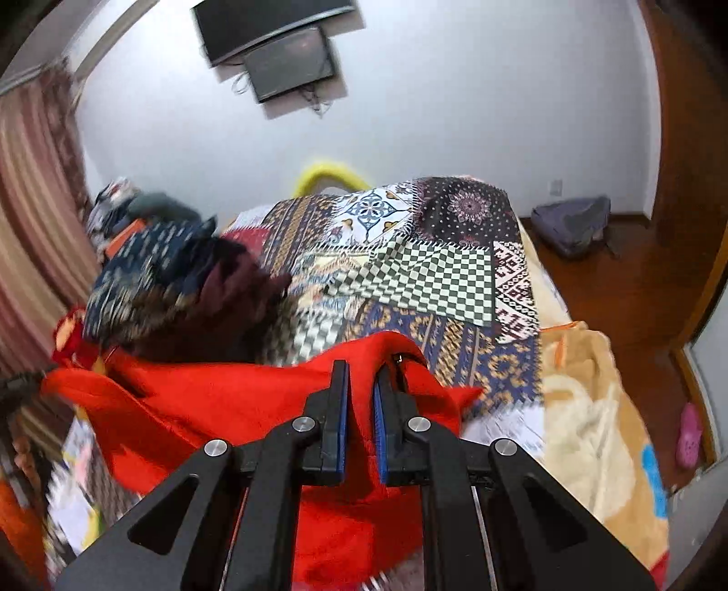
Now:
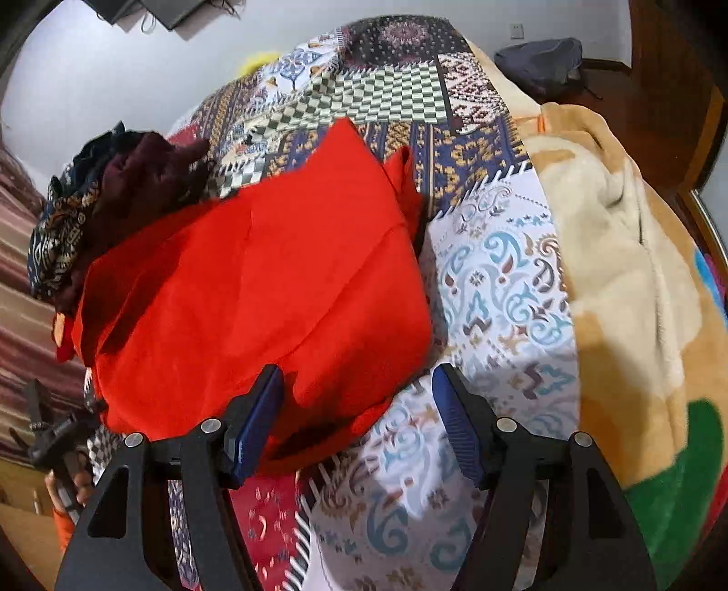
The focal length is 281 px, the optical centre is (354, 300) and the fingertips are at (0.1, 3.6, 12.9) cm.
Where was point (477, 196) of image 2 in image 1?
[501, 418]
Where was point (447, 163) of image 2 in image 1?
[484, 373]
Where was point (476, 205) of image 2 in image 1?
[499, 425]
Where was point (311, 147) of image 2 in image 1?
[384, 327]
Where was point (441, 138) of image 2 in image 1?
[484, 346]
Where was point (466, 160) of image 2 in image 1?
[498, 373]
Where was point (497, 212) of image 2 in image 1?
[511, 436]
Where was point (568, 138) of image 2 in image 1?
[574, 376]
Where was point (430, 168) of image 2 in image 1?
[471, 375]
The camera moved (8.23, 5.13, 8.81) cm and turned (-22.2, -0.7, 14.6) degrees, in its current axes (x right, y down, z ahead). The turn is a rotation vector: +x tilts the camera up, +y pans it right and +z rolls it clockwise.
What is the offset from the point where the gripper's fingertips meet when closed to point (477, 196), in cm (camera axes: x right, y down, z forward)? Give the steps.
In image 1: (501, 418)
Lens distortion: too large to triangulate
Depth ≈ 16.5 cm
Right of the camera ≈ 8.2 cm
Down from the camera ≈ -7.0 cm
Offset = (right, down, depth) - fingertips = (8.2, -7.0, 16.5) - (0.1, 3.6, 12.9) = (8.1, -10.6, 3.6) cm
Between the fingers? no
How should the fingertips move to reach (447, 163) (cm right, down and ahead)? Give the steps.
In image 1: (484, 373)
Lens distortion: too large to triangulate
Depth ≈ 23.0 cm
Right of the camera ≈ 8.7 cm
Down from the camera ≈ -12.8 cm
Offset = (right, down, depth) - fingertips = (8.7, -12.8, 23.0) - (0.1, 3.6, 12.9) = (8.6, -16.4, 10.1) cm
Between the fingers? no
